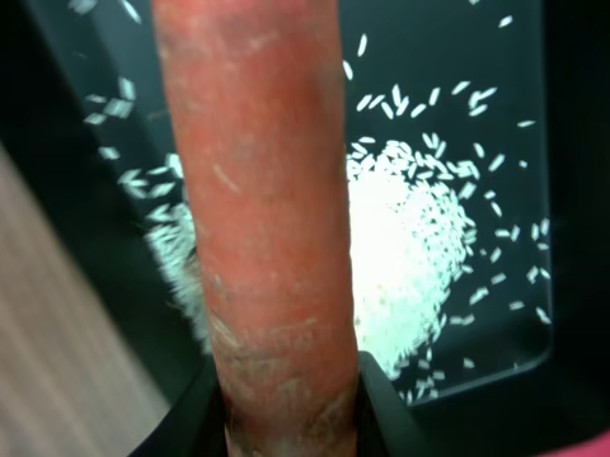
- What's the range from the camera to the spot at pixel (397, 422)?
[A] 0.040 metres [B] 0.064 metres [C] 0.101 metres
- [B]
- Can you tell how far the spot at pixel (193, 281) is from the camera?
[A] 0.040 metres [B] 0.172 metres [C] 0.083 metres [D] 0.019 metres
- [B]
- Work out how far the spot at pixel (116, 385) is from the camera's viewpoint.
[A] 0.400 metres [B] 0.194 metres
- [B]
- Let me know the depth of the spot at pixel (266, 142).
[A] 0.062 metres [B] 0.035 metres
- [A]
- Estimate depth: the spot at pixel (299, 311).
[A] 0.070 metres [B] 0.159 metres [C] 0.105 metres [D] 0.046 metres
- [A]
